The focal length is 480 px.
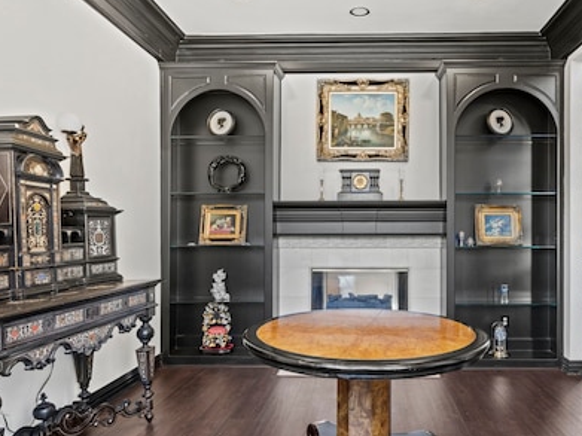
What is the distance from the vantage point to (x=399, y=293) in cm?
432

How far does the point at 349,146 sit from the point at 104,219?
227 centimetres

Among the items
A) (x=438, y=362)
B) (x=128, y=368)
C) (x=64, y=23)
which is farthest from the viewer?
(x=128, y=368)

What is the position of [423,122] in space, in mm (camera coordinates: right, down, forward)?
(1248, -892, 4420)

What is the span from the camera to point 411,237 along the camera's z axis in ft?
14.0

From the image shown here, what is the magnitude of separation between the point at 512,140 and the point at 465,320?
1.71 metres

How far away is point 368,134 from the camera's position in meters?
4.47

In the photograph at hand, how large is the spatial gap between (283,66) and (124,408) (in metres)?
3.01

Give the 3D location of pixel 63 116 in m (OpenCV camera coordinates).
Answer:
(-1.25, -0.56, 2.95)

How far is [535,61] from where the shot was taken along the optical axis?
396cm

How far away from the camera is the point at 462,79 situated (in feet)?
13.2

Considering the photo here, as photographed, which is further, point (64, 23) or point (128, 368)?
point (128, 368)

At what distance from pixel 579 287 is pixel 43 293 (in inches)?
149

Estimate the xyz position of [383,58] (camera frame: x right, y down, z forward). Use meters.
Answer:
(0.82, -1.40, 4.22)

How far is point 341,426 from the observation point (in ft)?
7.16

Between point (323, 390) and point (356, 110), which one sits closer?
point (323, 390)

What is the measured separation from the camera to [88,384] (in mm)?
3212

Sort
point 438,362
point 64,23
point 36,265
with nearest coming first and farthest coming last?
point 438,362, point 36,265, point 64,23

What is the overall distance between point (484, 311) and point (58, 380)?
332 centimetres

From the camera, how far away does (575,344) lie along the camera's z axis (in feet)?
12.1

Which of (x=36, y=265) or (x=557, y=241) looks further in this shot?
(x=557, y=241)

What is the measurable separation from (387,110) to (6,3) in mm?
2893

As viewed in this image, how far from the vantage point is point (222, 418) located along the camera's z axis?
3057mm
